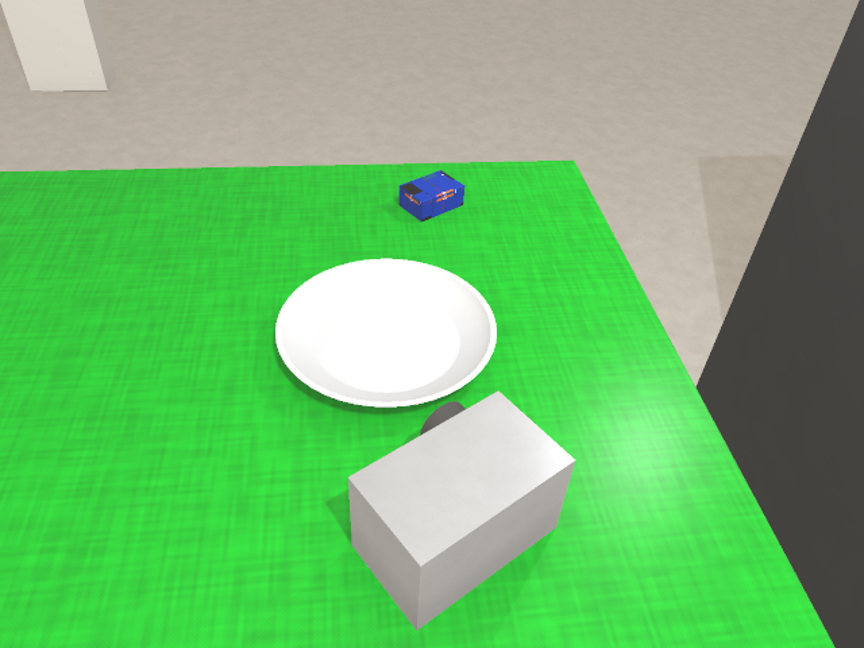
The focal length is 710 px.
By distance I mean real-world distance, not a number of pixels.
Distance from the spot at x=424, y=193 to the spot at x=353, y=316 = 7.1 inches
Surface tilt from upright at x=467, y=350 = 60 degrees
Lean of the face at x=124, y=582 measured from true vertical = 90 degrees
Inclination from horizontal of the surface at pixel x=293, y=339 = 34 degrees
